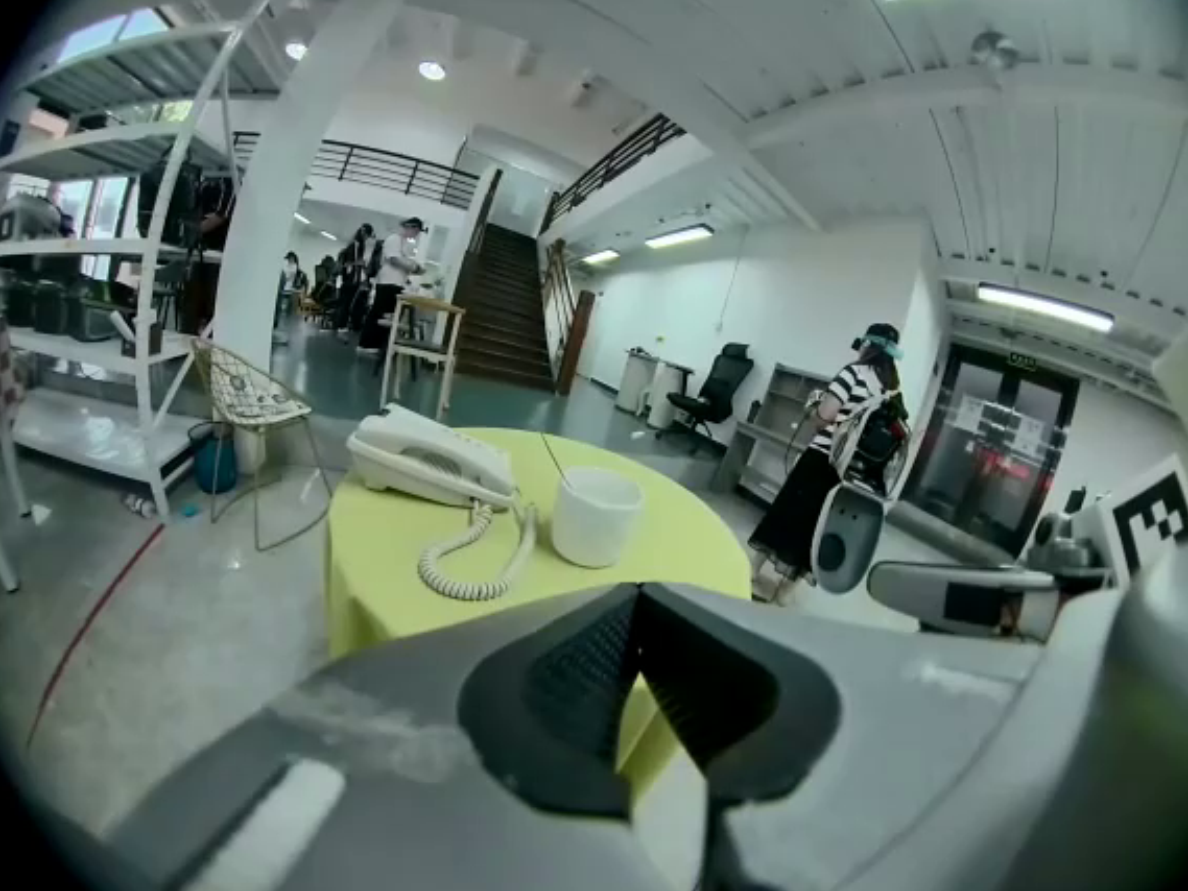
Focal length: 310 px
<question>Edge to edge, how wide is the cup located at (596, 516)? Tell me briefly.</question>
<answer>Best guess: 0.085 metres.</answer>
